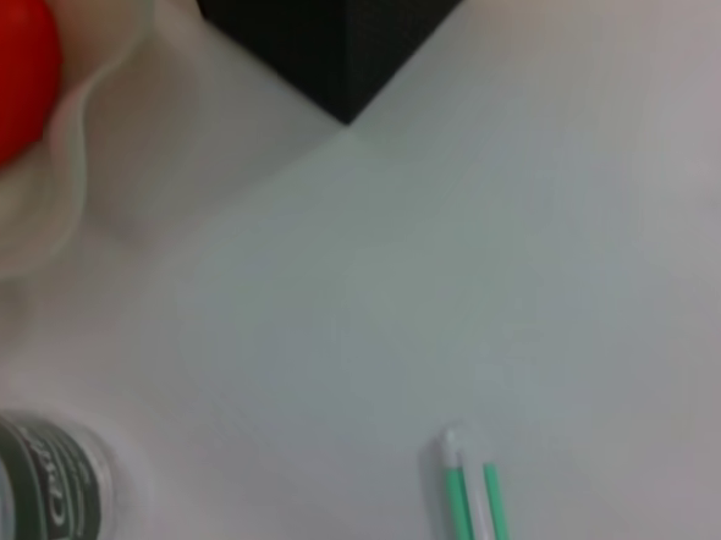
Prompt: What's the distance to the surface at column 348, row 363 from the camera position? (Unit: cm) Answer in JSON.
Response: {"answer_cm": 24.5}

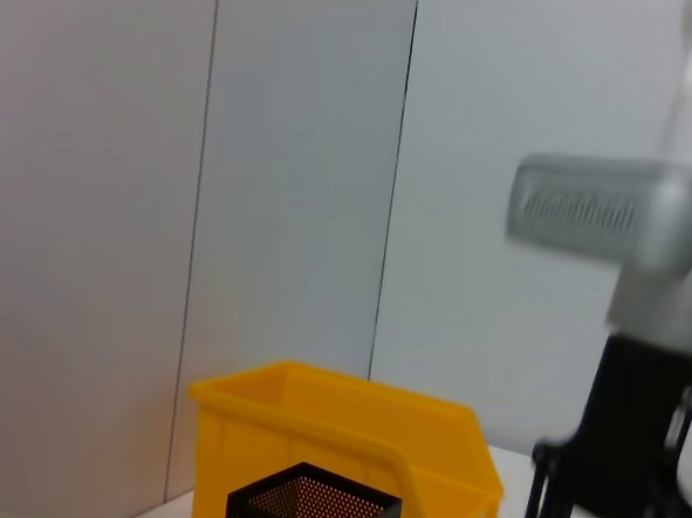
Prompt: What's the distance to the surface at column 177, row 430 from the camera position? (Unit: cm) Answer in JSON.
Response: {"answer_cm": 61.4}

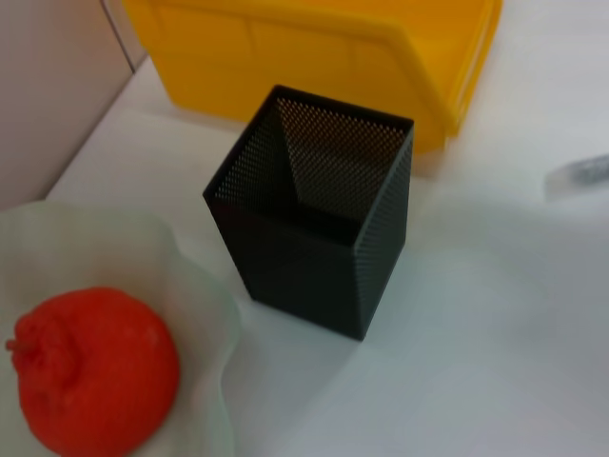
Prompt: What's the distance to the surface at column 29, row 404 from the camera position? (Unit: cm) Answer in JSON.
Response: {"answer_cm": 27.4}

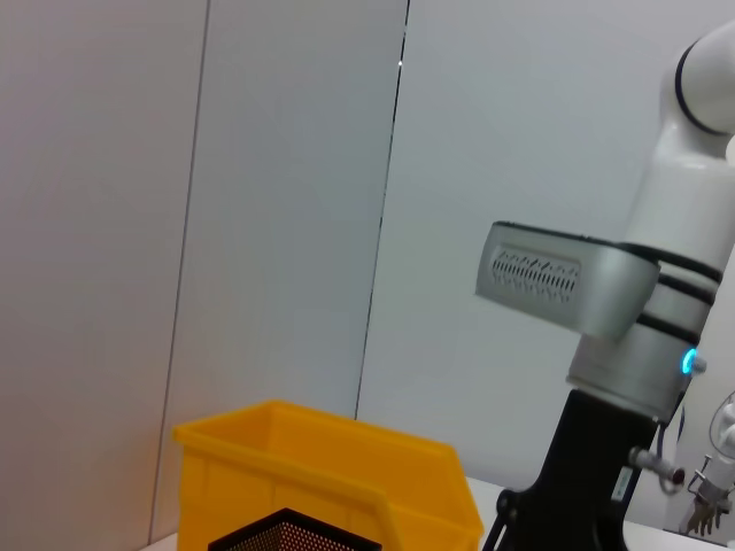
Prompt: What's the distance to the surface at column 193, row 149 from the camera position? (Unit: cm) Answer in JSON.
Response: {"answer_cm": 57.6}

